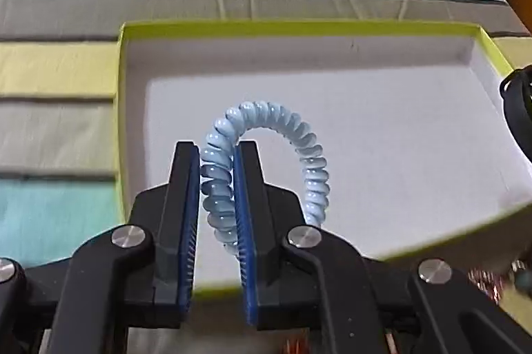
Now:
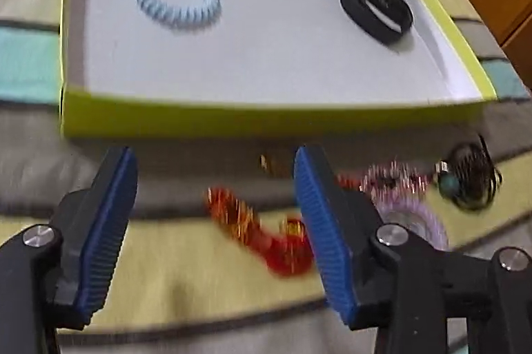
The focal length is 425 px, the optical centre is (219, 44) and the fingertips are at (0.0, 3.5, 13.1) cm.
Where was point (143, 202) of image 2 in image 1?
out of view
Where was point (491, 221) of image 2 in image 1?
out of view
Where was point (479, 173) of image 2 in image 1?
out of view
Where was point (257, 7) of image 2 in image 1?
[324, 115]
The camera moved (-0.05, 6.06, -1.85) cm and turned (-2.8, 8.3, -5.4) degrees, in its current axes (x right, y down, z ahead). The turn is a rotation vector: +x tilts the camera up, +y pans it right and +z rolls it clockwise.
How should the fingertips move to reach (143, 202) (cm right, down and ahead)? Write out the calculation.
In image 1: out of view, so can't triangulate
Depth by eye ≈ 17.0 cm
Right of the camera ≈ -3.2 cm
Down from the camera ≈ 6.7 cm
Offset = (right, down, depth) - fingertips = (-3.2, 6.7, 17.0) - (0.0, 3.5, 13.1) = (-3.2, 3.2, 3.9) cm
Between the fingers? no
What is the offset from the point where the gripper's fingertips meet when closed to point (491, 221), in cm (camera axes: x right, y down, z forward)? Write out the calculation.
In image 1: out of view, so can't triangulate
Depth by eye ≈ 22.0 cm
Right of the camera ≈ 18.0 cm
Down from the camera ≈ 11.7 cm
Offset = (right, down, depth) - fingertips = (18.0, 11.7, 22.0) - (0.0, 3.5, 13.1) = (18.0, 8.2, 8.9) cm
Between the fingers? no
